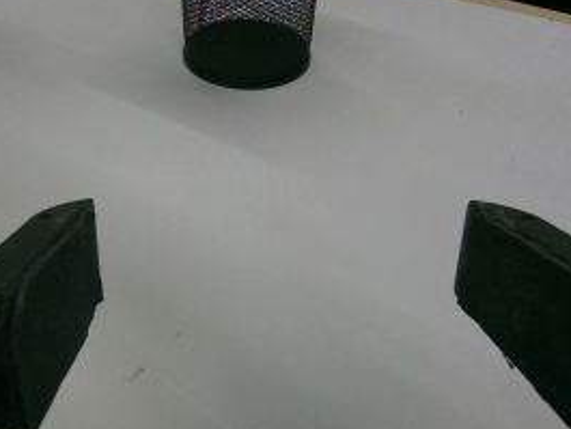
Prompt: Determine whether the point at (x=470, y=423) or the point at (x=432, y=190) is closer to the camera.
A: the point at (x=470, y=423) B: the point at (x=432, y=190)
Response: A

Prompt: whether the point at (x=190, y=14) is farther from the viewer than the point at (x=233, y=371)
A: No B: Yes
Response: B

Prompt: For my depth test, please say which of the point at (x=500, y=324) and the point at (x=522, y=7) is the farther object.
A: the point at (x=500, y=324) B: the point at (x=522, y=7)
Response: B

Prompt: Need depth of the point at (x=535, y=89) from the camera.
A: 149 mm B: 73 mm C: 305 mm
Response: C

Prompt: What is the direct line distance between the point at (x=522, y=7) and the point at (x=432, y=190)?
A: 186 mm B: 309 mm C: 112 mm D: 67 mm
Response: B

